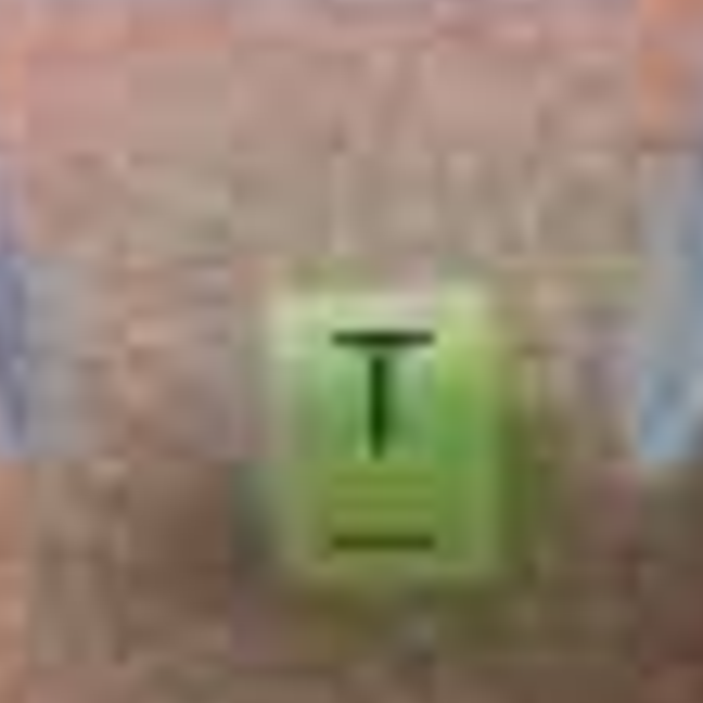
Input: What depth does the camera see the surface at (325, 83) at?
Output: Close to 28.1 centimeters.
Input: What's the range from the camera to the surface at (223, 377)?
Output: Its depth is about 24.0 centimeters.
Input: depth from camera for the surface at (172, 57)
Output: I'd estimate 28.7 centimeters.
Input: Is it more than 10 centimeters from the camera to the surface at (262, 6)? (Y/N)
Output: Y.
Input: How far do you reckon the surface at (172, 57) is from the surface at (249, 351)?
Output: Roughly 7.9 centimeters in a straight line.
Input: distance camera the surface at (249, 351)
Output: That's 24.3 centimeters.
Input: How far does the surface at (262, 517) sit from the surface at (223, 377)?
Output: 3.0 centimeters or so.
